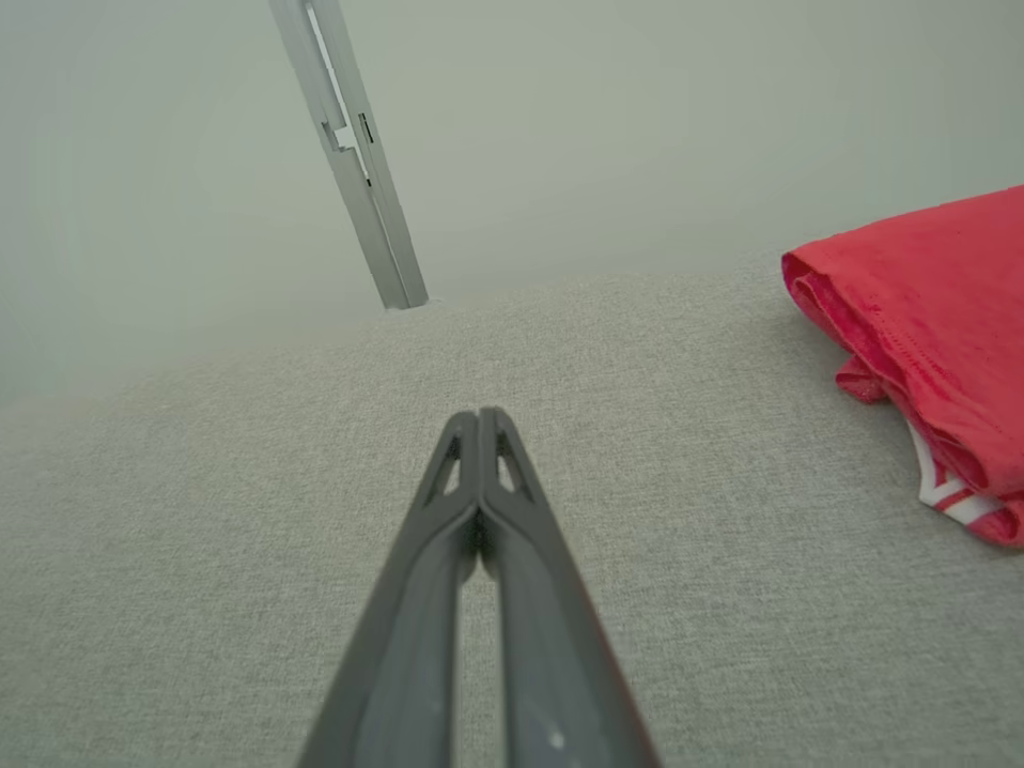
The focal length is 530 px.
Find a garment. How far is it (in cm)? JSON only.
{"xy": [996, 342], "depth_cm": 19.3}
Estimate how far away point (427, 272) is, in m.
0.77
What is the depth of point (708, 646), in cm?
17.2
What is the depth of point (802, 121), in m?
0.61
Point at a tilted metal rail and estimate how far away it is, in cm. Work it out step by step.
Position in the image: (353, 162)
Opposite edges: (327, 159), (381, 141)
Size in the image = √((381 − 327)² + (159 − 141)²) = 57 px
Real size ≈ 7.6 cm
Distance from the camera = focal length × real size ÷ size in the image = 530 × 7.6 ÷ 57 = 70.7 cm
